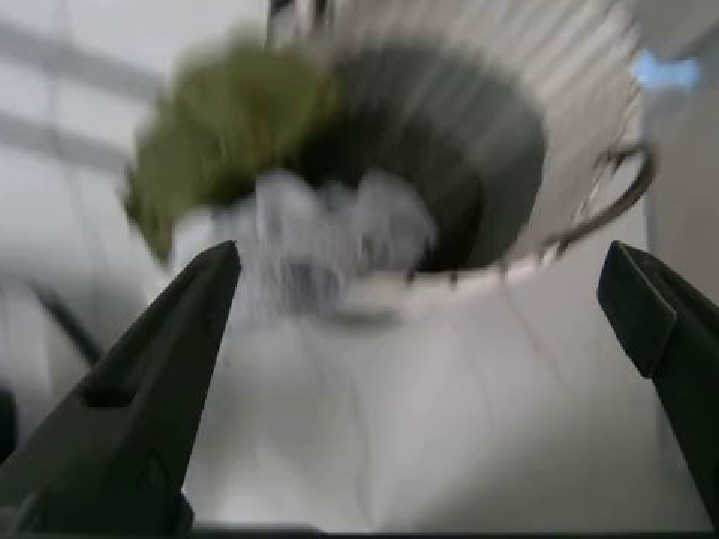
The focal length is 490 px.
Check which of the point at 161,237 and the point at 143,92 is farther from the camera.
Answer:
That would be the point at 143,92.
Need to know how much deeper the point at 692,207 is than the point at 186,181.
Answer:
The gap is 62.4 cm.
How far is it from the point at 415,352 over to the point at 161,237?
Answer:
About 55.1 cm.
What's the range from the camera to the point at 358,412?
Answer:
80.6 cm or so.
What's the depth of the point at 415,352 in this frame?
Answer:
I'd say 85.5 cm.
